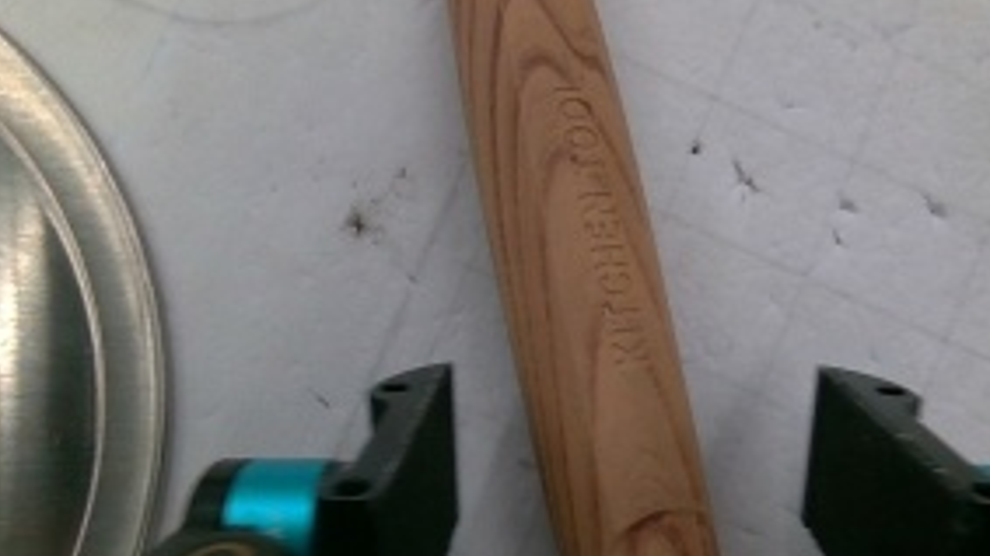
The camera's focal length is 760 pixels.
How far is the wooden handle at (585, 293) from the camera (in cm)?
9.9
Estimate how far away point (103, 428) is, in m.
0.110
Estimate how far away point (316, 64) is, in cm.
11.6
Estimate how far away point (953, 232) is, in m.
0.117
